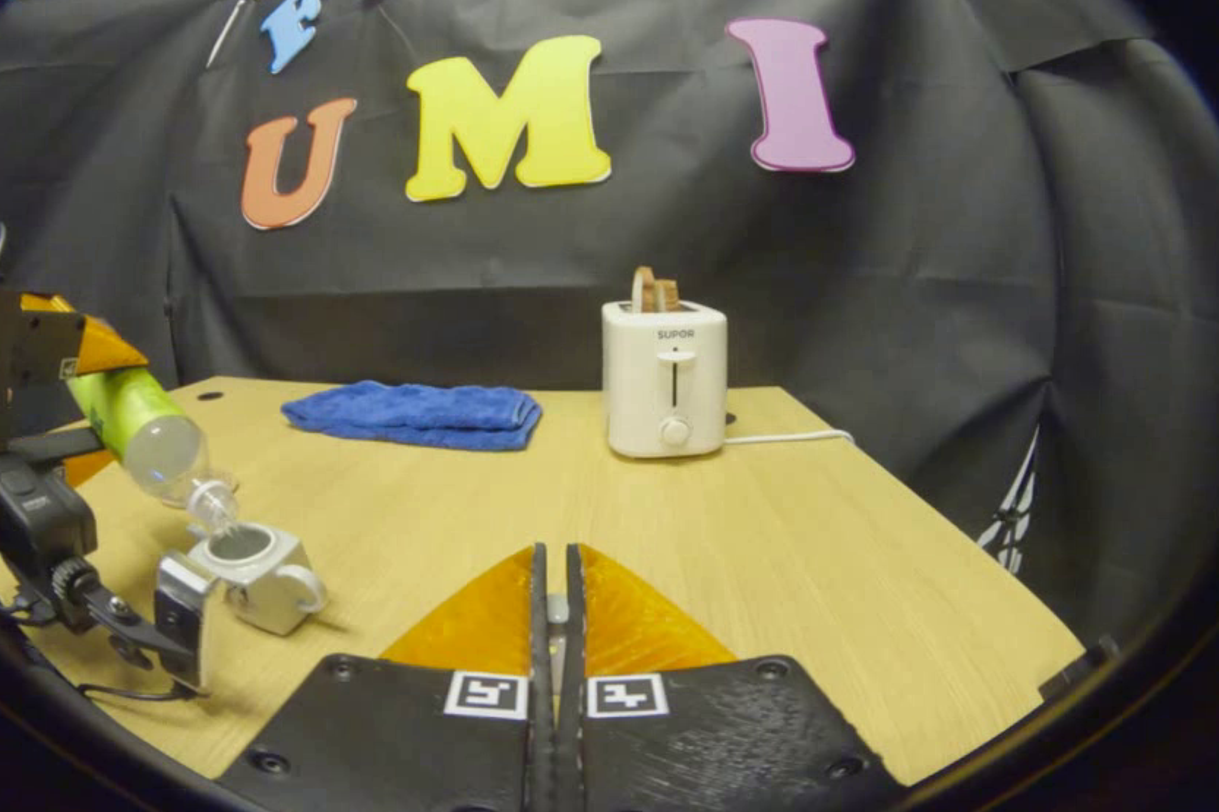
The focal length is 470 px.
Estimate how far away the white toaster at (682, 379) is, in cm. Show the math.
True span ≈ 12.8 cm
Endpoints: (603, 379), (726, 379)
Span in pixels = 726 - 603 = 123 px
Depth = focal length * true span / span in pixels = 470 * 12.8 / 123 = 48.9 cm
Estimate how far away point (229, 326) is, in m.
0.897
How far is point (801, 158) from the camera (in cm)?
56.5
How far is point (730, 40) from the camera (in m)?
0.560
